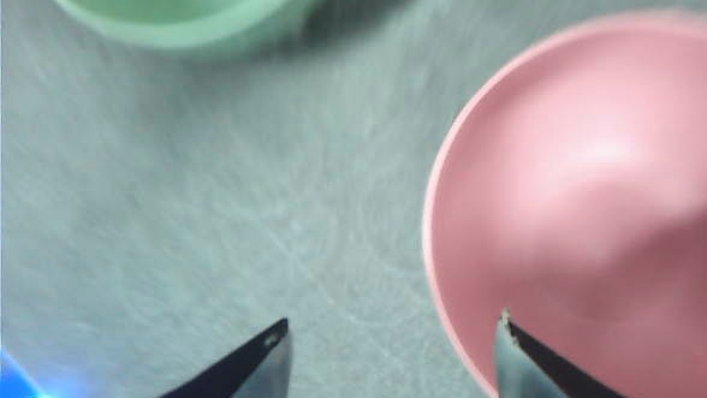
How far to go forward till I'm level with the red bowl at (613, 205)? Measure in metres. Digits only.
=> 0.121
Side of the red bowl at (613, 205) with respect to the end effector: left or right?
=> right
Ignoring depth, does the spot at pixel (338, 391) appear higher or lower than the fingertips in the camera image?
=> lower
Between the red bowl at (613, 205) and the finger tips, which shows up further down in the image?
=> the finger tips
